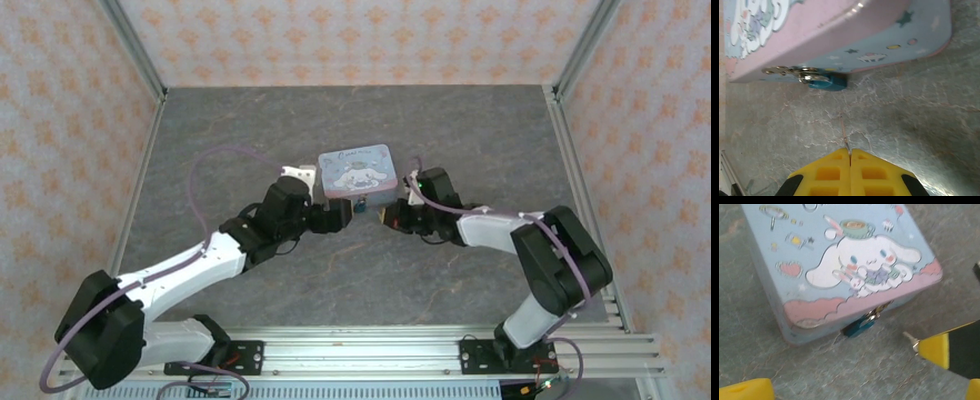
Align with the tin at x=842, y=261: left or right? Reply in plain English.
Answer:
To reach the tin at x=842, y=261, the hand has to go left.
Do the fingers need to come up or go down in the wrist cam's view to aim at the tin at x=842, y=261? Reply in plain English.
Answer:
In the camera picture, the vertical way to aim at the tin at x=842, y=261 is up.
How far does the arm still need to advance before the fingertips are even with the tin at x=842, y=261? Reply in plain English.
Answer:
The tin at x=842, y=261 lies ahead of the gripper tips, along the gripper axis, by 117 millimetres.
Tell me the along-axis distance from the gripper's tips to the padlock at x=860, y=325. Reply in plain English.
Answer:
Only counting the approach direction, the padlock at x=860, y=325 is forward of the fingertip plane by 122 millimetres.
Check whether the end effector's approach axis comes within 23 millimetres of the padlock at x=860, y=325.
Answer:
no
